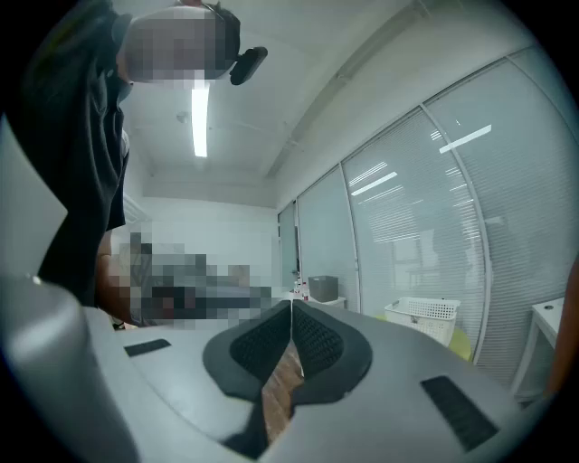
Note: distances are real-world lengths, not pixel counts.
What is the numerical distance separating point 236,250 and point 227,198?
3.843 ft

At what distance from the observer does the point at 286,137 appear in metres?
2.141

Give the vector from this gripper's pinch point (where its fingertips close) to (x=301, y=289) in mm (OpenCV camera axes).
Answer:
(120, 543, 1232)

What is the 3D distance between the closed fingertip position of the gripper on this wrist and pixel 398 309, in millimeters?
895

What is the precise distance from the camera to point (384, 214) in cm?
107.2

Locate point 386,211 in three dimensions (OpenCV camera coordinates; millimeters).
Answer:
(841, -181, 1049)

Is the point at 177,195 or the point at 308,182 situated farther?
the point at 177,195

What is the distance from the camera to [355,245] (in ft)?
4.333

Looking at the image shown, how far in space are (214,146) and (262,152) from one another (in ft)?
3.212

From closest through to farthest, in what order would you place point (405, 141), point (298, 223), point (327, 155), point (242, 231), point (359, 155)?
point (405, 141)
point (359, 155)
point (327, 155)
point (298, 223)
point (242, 231)

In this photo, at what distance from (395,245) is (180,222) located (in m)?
3.471

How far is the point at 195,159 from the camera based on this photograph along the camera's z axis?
7.861ft

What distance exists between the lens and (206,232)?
8.418 feet

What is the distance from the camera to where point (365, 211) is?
1240 mm

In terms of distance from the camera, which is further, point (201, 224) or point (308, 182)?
point (201, 224)

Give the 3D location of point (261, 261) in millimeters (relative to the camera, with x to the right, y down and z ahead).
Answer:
(-624, 652, 2895)

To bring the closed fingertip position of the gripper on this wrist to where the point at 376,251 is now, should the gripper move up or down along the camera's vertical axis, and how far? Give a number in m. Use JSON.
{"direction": "down", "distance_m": 0.131}

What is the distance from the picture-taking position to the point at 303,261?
2.166 m

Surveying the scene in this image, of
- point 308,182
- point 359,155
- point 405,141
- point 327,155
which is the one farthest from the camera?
point 308,182

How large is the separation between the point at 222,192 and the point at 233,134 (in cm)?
127.1

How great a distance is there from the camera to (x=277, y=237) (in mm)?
3137

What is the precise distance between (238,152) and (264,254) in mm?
2264

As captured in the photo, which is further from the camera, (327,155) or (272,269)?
(272,269)

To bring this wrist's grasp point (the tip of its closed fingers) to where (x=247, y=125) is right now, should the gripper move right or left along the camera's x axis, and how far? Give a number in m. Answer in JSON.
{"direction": "left", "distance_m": 0.678}

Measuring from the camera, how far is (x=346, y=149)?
1.405 m

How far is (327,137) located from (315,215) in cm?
115.1

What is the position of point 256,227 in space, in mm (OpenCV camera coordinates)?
(-764, -97, 3002)
